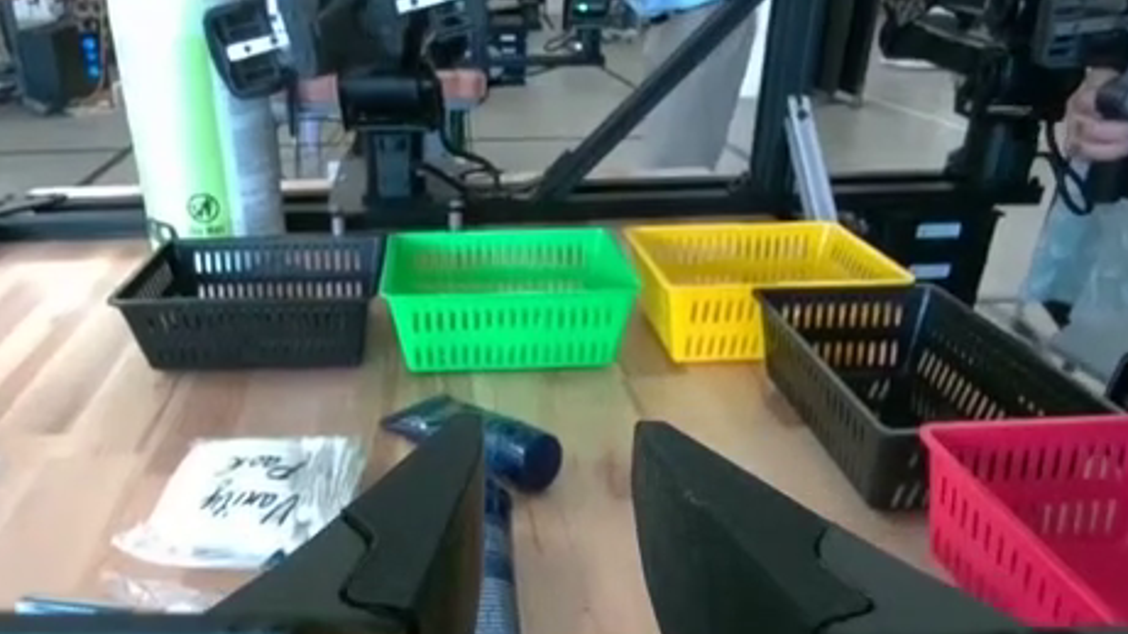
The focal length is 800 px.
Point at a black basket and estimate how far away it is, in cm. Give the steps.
Location: (243, 302)
Endpoints: (113, 303), (368, 303)
Size in pixels = 368 - 113 = 255 px
Actual size ≈ 14.8 cm
Distance = focal length · actual size / size in pixels = 800 · 14.8 / 255 = 46.4 cm
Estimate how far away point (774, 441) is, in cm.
41.9
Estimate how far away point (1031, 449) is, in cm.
32.9
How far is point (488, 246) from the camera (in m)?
0.56
